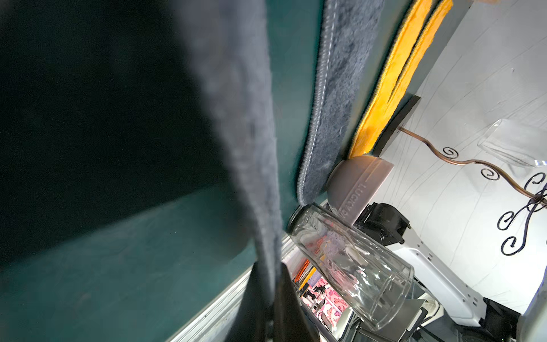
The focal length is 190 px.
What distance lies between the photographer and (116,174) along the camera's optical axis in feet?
0.21

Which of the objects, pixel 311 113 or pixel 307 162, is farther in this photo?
pixel 307 162

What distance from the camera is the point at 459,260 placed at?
0.63 meters

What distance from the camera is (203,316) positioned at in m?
0.21

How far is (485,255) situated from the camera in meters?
0.58

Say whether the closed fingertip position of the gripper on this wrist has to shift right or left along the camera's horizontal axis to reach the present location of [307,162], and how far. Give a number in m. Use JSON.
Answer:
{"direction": "right", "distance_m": 0.034}

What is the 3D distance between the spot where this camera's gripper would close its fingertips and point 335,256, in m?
0.16

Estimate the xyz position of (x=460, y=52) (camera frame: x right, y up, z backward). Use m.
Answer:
(0.508, 0.280, -0.512)

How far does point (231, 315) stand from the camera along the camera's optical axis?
0.30 metres

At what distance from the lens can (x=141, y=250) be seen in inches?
3.62

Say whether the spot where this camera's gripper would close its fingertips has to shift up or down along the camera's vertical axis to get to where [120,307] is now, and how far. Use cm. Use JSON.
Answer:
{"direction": "down", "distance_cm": 2.2}

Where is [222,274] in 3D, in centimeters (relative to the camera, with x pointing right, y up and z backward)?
(-4.7, -10.0, -18.7)

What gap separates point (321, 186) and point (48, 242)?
24.1 cm

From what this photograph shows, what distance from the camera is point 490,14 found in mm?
464

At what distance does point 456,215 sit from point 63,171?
0.86 metres

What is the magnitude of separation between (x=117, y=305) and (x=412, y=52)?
0.38 metres

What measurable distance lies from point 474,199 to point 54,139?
2.770 feet

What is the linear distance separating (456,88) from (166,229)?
29.82 inches

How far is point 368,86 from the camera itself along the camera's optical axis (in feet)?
0.68

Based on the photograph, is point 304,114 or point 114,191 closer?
point 114,191

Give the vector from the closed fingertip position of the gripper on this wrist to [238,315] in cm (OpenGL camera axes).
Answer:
(-1.0, 0.6, 3.5)

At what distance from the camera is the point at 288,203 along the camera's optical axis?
22.0 centimetres

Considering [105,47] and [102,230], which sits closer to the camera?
[105,47]

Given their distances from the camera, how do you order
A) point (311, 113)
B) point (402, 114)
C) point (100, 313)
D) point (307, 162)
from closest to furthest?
point (100, 313) < point (311, 113) < point (307, 162) < point (402, 114)

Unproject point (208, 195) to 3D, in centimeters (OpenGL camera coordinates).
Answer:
(-3.4, -1.5, -10.5)

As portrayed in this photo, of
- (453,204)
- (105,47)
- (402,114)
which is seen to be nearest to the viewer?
(105,47)

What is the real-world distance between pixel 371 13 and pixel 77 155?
156 millimetres
